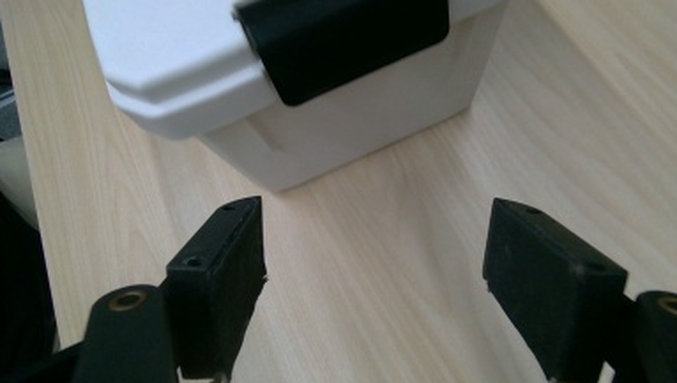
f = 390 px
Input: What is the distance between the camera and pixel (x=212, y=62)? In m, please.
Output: ~0.124 m
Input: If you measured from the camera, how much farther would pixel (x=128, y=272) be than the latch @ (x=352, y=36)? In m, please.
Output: ~0.138 m
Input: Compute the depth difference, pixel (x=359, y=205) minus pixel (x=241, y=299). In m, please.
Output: ~0.171 m
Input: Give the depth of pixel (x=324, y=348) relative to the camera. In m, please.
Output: ~0.230 m
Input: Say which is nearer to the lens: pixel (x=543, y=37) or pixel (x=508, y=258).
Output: pixel (x=508, y=258)
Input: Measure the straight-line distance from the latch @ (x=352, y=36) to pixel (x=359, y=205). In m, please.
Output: ~0.141 m
